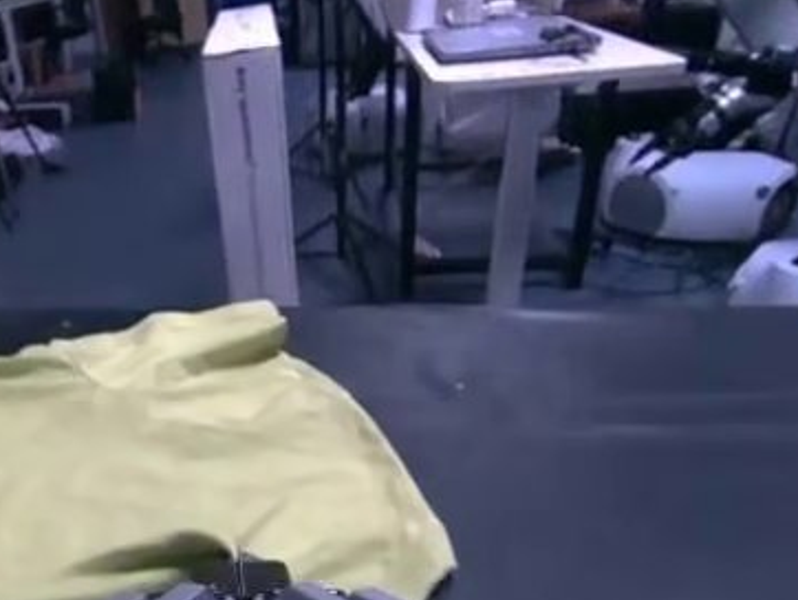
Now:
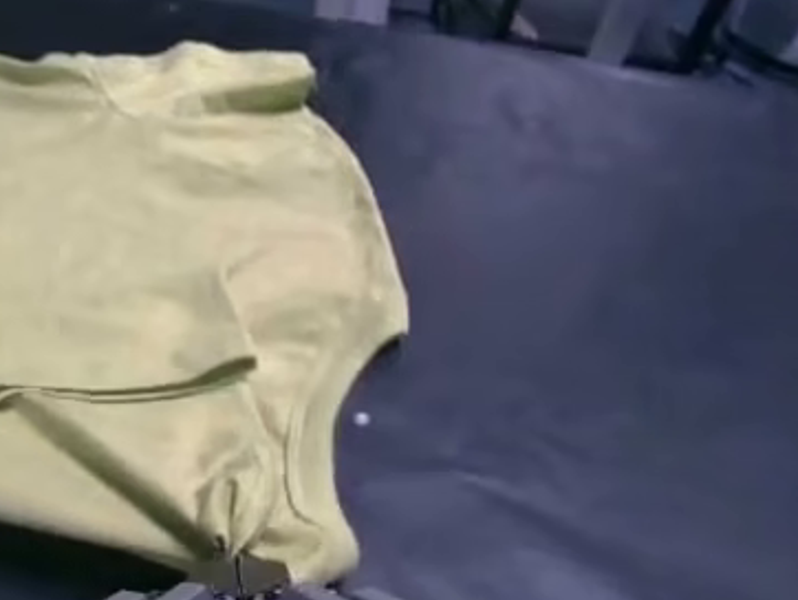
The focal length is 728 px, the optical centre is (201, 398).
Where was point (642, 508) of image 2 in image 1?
out of view
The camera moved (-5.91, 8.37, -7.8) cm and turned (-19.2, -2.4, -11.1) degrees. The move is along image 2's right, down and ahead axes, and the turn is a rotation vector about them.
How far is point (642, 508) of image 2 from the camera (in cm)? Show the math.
Match in image 1: out of view, so can't triangulate
Estimated depth ≈ 28.5 cm
